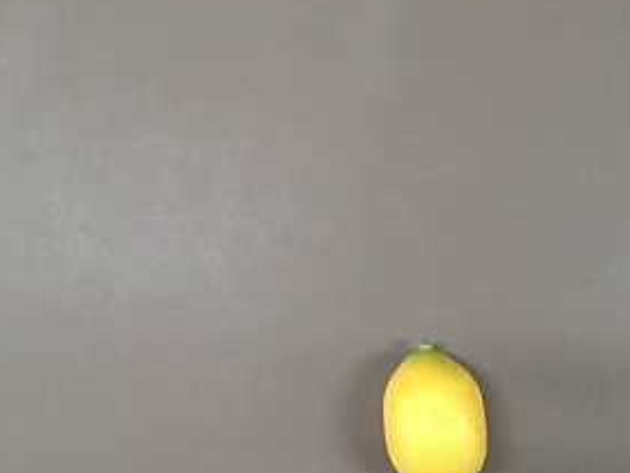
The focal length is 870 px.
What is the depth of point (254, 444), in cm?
58.3
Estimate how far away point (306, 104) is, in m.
0.588
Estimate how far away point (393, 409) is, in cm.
52.8
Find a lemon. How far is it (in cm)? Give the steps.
Location: (433, 395)
Edges: (384, 420), (485, 420)
Span in the image = 485 - 384 = 101 px
True span ≈ 6.0 cm
Depth = focal length · true span / span in the image = 870 · 6.0 / 101 = 51.7 cm
